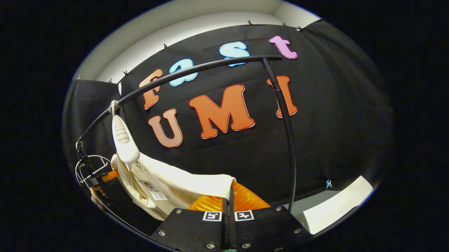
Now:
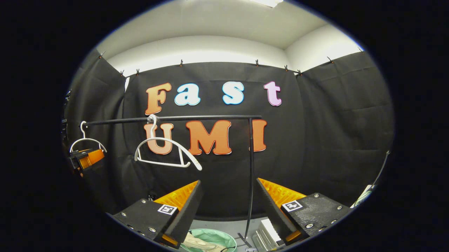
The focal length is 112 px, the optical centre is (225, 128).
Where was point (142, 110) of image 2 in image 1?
[141, 106]
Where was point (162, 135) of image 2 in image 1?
[168, 125]
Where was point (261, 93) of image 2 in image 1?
[269, 48]
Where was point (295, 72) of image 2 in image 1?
[297, 28]
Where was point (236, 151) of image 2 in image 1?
[260, 121]
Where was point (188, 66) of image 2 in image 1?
[173, 46]
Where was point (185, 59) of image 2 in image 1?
[168, 43]
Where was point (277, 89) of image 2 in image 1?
[286, 42]
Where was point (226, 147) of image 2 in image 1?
[246, 119]
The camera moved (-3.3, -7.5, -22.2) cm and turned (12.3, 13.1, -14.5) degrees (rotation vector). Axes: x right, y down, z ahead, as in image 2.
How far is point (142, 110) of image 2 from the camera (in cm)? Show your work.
Match in image 1: (141, 106)
Lens distortion: too large to triangulate
Depth: about 87.3 cm
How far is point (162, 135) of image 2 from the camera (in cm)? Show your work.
Match in image 1: (168, 125)
Lens distortion: too large to triangulate
Depth: about 86.7 cm
